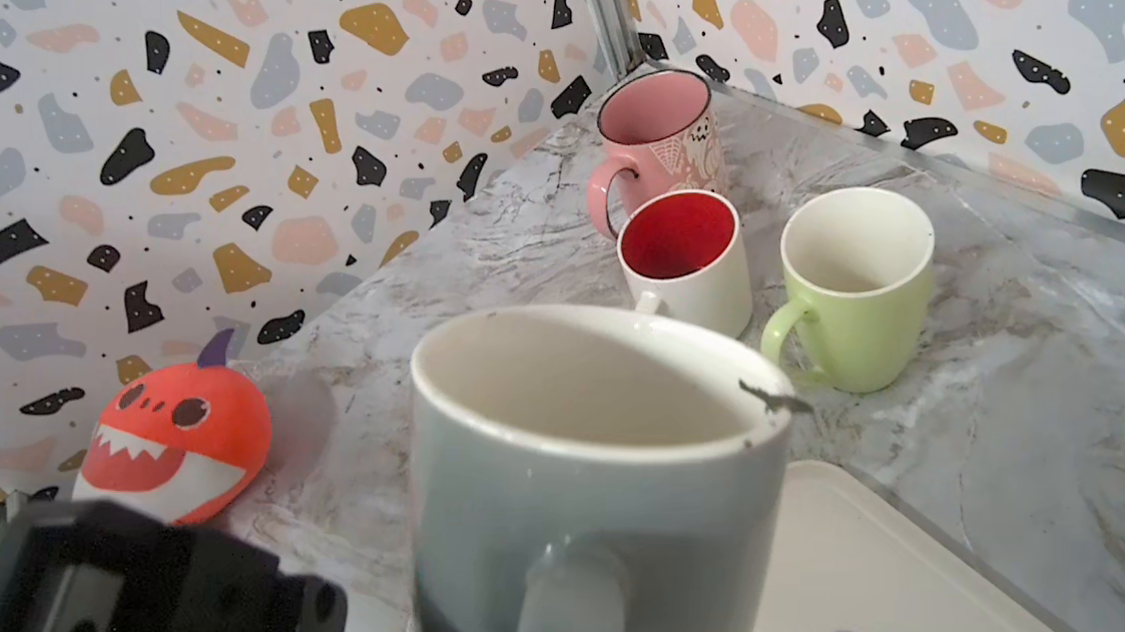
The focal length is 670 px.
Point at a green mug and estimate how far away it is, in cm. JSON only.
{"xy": [855, 245], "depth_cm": 41.6}
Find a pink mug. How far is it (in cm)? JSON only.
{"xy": [668, 153], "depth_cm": 47.5}
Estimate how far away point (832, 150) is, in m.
0.594
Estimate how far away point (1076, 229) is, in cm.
47.1
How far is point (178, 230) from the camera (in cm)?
60.4
